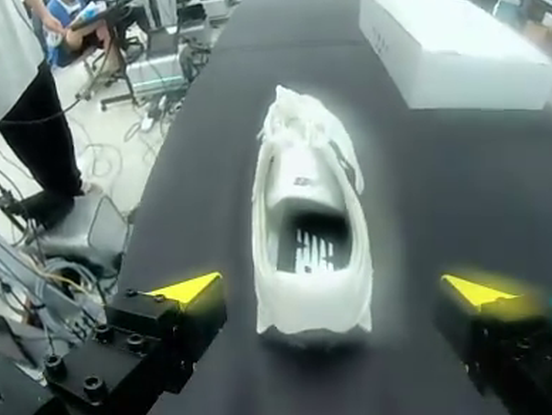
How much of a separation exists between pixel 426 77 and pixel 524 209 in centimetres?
22.5

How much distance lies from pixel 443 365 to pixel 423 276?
87mm

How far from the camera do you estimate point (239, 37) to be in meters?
0.635

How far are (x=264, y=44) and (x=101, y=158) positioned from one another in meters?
1.504

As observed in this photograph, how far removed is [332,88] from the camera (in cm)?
44.8

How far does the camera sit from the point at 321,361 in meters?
0.219

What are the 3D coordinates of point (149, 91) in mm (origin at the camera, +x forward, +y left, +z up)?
(1871, 923, 764)

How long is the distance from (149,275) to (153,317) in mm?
245

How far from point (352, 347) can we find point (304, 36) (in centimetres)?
63.1

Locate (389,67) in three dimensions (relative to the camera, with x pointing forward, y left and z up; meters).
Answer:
(0.449, -0.191, 0.241)

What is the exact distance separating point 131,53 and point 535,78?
244.7cm

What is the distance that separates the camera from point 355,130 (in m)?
0.379

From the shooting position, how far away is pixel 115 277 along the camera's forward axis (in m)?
1.010

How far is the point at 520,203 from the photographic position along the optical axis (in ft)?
0.883

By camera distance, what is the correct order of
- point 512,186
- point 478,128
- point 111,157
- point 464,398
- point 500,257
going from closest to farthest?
point 464,398 < point 500,257 < point 512,186 < point 478,128 < point 111,157

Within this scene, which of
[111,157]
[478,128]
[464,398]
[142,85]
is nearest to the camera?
[464,398]

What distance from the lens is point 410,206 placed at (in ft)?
0.966

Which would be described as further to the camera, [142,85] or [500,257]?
[142,85]

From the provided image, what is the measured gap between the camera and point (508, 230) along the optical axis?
25.3cm

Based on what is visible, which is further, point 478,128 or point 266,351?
point 478,128

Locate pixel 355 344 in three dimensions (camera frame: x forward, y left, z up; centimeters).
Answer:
(22.3, -6.0, -11.4)

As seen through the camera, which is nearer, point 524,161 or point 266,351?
point 266,351

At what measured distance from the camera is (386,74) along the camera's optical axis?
462 millimetres
